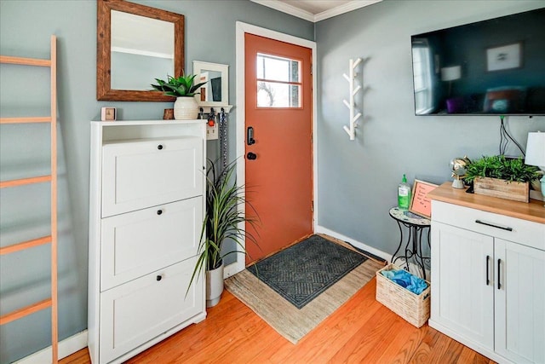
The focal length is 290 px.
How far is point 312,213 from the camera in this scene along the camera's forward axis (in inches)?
128

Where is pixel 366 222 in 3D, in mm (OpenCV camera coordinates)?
(923, 401, 2812)

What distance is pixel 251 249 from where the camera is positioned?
8.83ft

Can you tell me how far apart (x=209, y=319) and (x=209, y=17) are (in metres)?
2.18

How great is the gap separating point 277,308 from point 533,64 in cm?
218

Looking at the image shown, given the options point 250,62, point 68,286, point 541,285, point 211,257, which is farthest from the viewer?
point 250,62

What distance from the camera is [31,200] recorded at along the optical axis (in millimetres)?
1509

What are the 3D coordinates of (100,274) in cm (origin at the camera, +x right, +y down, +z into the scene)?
(-89, 47, 148)

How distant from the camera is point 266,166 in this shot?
8.96 ft

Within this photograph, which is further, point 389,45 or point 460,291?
point 389,45

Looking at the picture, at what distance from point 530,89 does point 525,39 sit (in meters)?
0.28

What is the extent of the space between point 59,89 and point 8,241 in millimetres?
826

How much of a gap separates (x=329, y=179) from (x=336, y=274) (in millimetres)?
1032

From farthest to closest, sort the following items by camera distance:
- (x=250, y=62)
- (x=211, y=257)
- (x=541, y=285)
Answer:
(x=250, y=62) → (x=211, y=257) → (x=541, y=285)

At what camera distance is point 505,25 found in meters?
1.68

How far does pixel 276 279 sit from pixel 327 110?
176 cm

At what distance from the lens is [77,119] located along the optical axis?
1615 mm

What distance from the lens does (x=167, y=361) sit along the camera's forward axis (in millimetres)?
1635

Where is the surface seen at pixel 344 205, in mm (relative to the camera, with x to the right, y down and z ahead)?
(750, 240, 2990)

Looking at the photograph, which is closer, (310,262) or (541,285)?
(541,285)

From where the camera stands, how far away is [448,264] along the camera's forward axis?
1715 millimetres

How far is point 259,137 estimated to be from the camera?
8.70 ft

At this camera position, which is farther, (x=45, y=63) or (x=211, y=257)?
(x=211, y=257)
